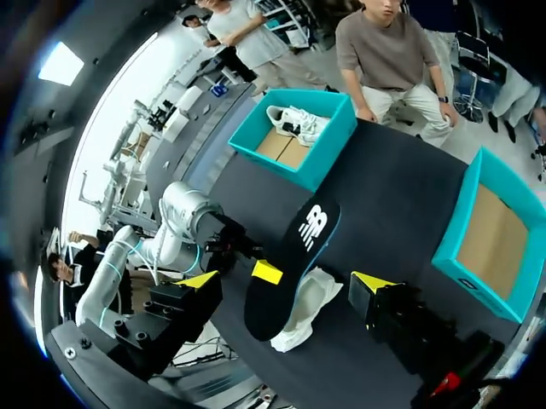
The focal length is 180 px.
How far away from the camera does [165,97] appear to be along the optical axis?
2.54 meters

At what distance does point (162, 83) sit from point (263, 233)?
4.58 metres

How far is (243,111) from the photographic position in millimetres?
1159

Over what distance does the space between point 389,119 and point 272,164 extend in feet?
4.32

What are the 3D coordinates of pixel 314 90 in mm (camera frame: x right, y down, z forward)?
(94, -403, 505)

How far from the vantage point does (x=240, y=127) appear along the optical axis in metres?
0.64

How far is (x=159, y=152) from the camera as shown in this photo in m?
1.73

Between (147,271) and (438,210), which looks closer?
(438,210)

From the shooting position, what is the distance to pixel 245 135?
26.41 inches

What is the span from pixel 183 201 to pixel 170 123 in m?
1.75

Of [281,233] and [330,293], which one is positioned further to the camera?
[281,233]

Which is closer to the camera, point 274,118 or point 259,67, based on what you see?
point 274,118

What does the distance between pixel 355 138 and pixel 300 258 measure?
0.48 m

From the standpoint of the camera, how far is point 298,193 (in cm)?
58.1

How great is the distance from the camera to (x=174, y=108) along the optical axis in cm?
256.6

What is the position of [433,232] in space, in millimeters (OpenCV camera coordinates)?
(383, 59, 348)

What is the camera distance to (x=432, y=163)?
15.18 inches

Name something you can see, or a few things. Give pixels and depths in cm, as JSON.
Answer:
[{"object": "shoe", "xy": [311, 312], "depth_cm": 36.5}, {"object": "insole", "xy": [298, 256], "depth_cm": 23.7}]
